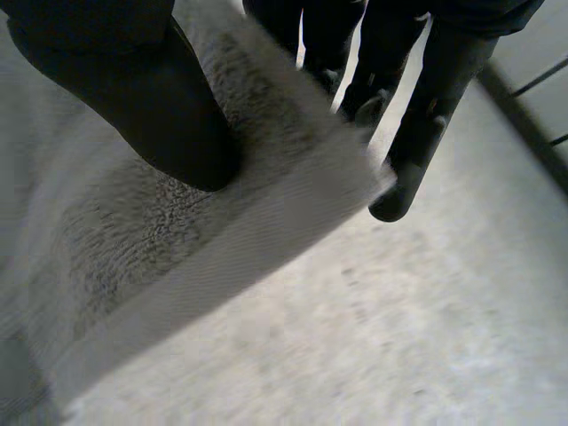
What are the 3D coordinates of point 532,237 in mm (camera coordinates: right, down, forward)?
(730, 79, 1002)

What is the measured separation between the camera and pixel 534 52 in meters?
1.094

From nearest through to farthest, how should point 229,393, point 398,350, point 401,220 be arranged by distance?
1. point 229,393
2. point 398,350
3. point 401,220

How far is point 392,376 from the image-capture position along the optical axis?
24.55 inches

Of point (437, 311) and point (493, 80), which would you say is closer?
point (437, 311)

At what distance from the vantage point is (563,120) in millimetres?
1076

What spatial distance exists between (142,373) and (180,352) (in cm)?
5.3

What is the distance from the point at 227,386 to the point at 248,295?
0.438ft

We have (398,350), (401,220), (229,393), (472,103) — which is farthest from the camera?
(472,103)

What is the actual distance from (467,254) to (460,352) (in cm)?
23.9

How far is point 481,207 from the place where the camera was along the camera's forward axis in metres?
0.935

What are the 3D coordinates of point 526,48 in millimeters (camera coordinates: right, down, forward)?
(787, -518, 1109)

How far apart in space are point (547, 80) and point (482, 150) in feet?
1.067

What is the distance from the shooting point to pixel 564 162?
43.71 inches

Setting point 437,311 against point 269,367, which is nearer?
point 269,367

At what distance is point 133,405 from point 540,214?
1195 mm

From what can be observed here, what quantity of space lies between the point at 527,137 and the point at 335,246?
0.941 meters

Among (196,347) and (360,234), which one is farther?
(360,234)

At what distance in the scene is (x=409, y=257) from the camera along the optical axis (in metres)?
0.748

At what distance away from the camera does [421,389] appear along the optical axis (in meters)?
0.642

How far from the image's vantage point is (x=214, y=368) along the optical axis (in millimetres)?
492

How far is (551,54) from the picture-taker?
1.056 metres

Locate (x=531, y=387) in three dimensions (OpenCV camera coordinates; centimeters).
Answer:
(56.3, 39.9, 78.0)
